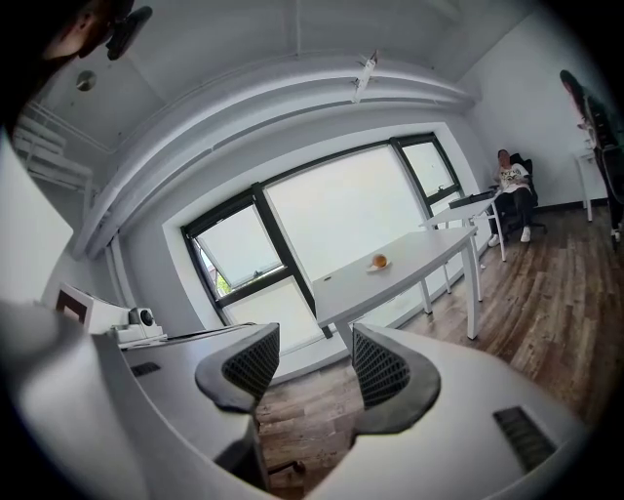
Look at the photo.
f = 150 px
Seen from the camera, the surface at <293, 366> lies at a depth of 1.2 m.
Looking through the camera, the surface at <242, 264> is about 1.3 m away.
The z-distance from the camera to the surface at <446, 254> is 0.5 m.
